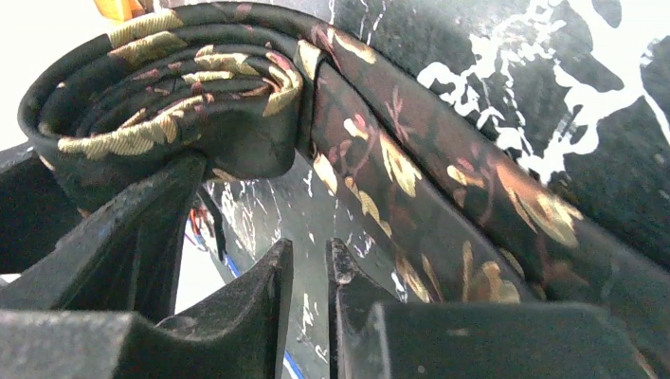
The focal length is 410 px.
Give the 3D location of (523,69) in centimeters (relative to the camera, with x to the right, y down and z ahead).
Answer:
(4.3, -2.8, 9.5)

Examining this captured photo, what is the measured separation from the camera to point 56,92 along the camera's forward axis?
0.427 feet

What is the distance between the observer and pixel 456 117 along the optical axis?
0.371 ft

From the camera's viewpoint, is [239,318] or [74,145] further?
[74,145]

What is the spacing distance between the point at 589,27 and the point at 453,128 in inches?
1.54

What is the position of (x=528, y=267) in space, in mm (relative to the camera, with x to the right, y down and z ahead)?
(47, 19, 100)

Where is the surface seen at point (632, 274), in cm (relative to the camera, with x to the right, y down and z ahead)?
(6.0, 1.7, 8.2)

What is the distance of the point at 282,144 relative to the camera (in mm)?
159

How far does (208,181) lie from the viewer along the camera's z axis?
0.542ft

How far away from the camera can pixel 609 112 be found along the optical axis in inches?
3.25

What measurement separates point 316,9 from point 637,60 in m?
0.111

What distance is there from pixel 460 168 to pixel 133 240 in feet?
0.340

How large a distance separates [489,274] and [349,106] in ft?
0.229

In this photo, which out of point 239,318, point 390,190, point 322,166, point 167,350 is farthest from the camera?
point 322,166

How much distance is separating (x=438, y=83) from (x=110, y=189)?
4.31 inches

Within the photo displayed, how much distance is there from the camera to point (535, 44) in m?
0.091

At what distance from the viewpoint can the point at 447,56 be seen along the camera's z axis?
112mm

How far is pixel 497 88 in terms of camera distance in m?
0.102

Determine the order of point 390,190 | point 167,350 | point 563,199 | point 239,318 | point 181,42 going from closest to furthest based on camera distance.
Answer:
point 167,350, point 239,318, point 563,199, point 390,190, point 181,42

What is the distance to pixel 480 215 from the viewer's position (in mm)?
108

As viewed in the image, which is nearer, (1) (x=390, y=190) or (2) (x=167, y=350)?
(2) (x=167, y=350)

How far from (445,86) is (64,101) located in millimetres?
119

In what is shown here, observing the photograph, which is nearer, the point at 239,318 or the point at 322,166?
the point at 239,318
